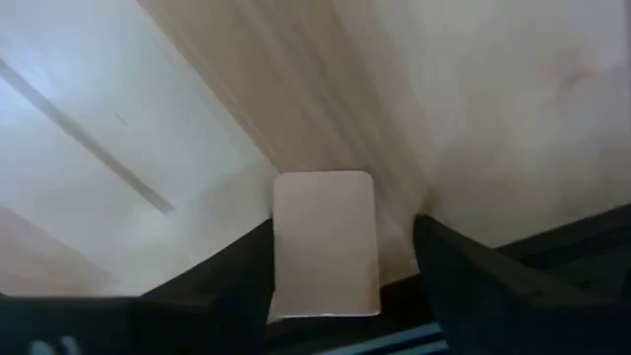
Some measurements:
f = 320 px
sideways move needed to align with the small pale wood block? -> left: 0.3 inches
